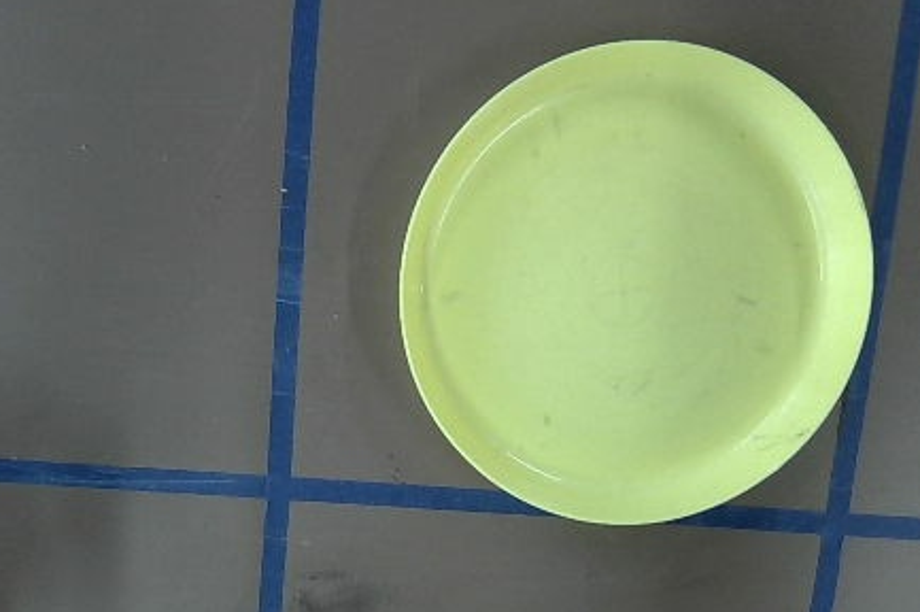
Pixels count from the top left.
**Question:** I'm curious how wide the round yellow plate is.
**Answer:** 184 mm

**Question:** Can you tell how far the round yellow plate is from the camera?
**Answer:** 392 mm

